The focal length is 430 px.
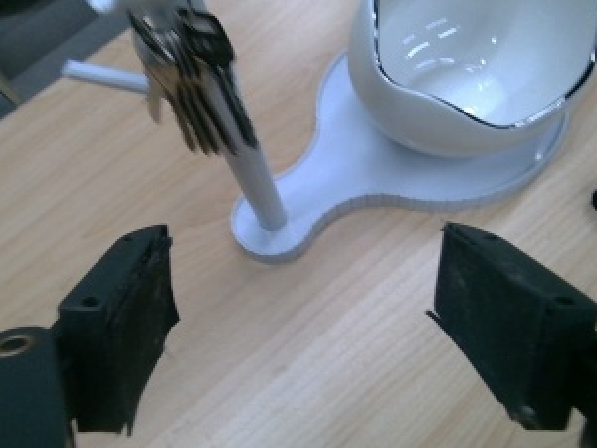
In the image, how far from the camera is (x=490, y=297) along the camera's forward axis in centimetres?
8.8

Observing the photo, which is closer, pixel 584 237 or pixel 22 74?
pixel 584 237

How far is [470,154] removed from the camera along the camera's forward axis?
258 mm

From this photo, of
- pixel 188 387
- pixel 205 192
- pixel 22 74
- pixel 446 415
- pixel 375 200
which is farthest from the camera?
pixel 22 74

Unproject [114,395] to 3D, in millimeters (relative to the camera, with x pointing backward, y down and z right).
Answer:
(-72, 30, -32)

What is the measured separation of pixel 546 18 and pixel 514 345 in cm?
26.8

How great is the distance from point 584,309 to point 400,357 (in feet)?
0.645

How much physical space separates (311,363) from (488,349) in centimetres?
18.6

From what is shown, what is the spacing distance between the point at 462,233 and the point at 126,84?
14.5 cm

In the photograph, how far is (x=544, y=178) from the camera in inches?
11.58

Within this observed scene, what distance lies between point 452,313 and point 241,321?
0.637 feet

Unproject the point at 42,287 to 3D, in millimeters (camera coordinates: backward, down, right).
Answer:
(-311, 48, -194)

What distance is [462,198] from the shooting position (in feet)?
0.923

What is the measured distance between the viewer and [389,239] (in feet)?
0.952

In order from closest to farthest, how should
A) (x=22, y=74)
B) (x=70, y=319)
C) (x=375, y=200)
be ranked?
(x=70, y=319)
(x=375, y=200)
(x=22, y=74)

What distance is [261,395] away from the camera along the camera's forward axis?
10.15 inches

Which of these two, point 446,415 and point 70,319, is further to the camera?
point 446,415

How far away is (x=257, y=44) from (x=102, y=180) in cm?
18.2

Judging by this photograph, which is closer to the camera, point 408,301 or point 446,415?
point 446,415

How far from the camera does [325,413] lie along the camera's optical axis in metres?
0.249

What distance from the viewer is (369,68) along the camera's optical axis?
0.240 meters

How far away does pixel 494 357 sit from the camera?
0.087m

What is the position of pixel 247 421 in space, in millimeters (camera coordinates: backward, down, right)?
(-253, 117, -30)
